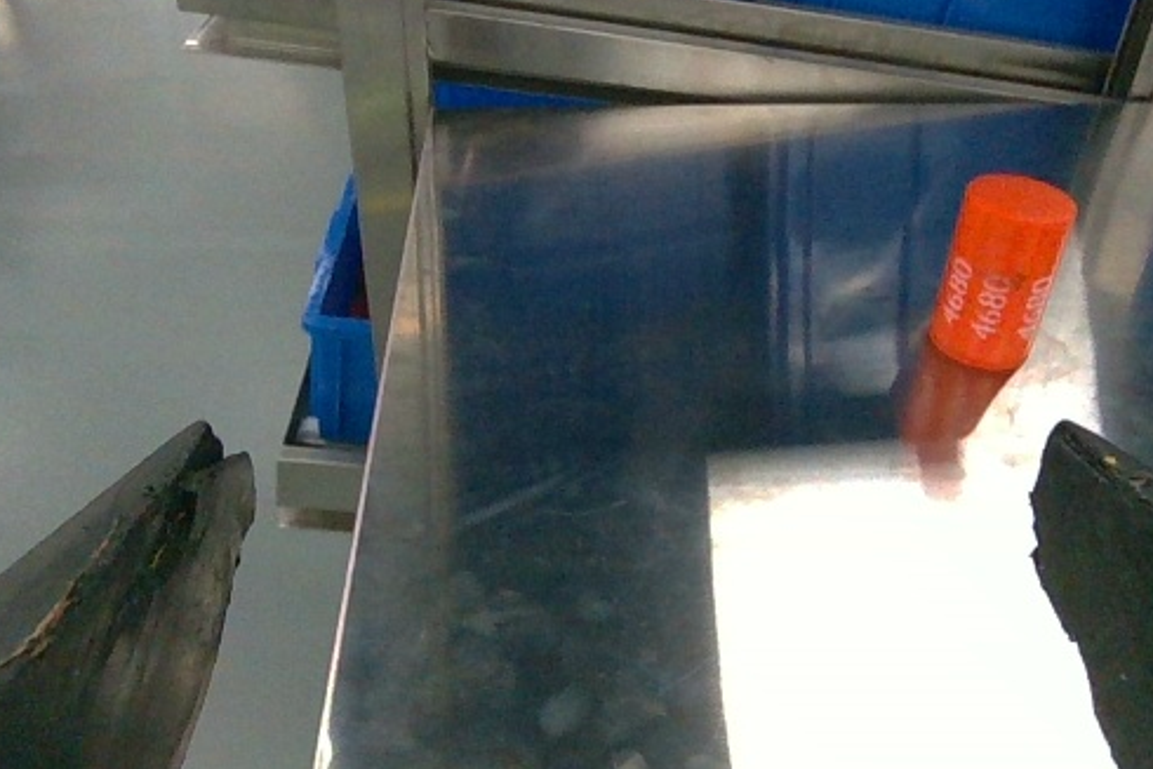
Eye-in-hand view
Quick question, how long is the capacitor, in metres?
Probably 0.09 m.

